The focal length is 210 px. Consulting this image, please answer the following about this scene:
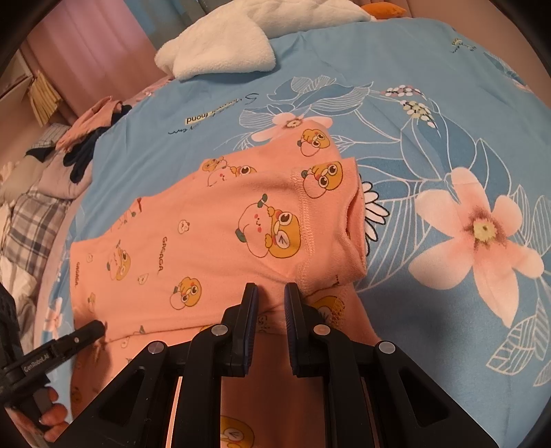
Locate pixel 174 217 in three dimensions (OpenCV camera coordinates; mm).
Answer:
(-89, -17, 173)

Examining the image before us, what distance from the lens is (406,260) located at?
0.317 ft

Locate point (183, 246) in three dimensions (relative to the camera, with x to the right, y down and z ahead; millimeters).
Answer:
(-71, 8, 154)

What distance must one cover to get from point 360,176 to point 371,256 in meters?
0.060

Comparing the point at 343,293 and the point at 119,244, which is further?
the point at 119,244

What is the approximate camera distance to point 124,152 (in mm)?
407

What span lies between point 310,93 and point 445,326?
280 mm

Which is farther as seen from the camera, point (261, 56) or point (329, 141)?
point (261, 56)

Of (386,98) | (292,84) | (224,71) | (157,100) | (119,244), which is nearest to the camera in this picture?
(386,98)

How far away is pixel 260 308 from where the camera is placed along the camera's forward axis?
0.111 metres

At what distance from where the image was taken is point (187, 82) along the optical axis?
0.355m

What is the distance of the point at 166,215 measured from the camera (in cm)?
17.9

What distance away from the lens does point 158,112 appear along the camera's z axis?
1.298 feet

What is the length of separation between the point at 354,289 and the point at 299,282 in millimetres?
29

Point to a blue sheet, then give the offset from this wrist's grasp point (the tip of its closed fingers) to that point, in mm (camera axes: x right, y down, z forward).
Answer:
(430, 103), offset (161, -174, 14)

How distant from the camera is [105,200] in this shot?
295mm

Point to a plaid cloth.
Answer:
[31,220]

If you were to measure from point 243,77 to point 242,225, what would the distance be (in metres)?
0.377

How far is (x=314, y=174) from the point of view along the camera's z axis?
0.404 ft
